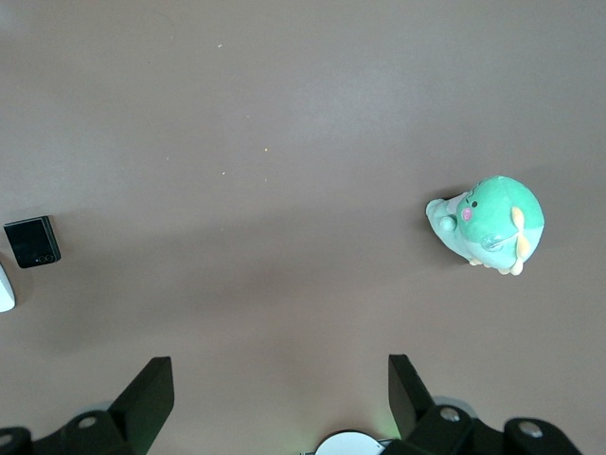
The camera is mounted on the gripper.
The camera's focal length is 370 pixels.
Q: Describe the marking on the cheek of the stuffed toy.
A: There is a round pink spot on its cheek.
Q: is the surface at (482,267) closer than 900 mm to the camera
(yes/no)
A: yes
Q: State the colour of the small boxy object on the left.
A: Black
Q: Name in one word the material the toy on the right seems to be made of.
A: Plush
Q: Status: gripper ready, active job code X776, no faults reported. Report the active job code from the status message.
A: X776
